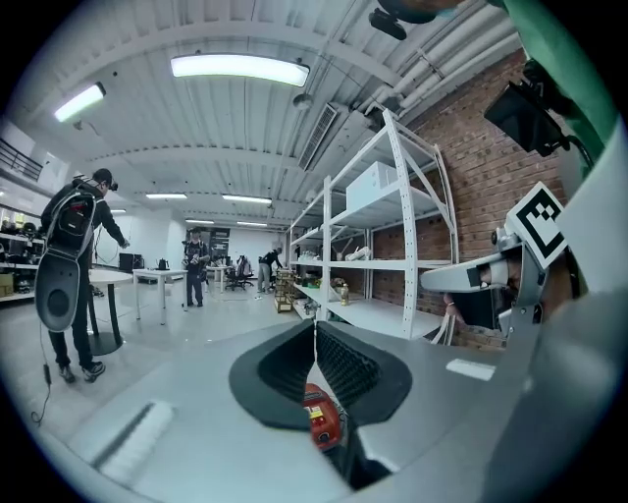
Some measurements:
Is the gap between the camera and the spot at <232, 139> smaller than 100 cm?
No
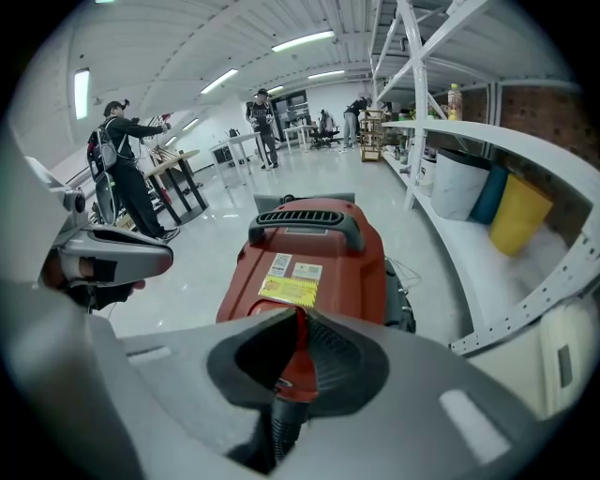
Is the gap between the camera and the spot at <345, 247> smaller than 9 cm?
No
